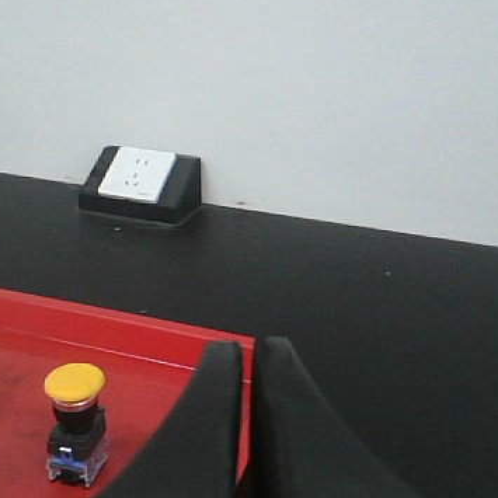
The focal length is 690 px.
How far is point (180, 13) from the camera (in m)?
0.897
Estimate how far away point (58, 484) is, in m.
0.475
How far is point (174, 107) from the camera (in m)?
0.950
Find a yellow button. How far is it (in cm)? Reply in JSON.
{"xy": [70, 383], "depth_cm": 45.9}
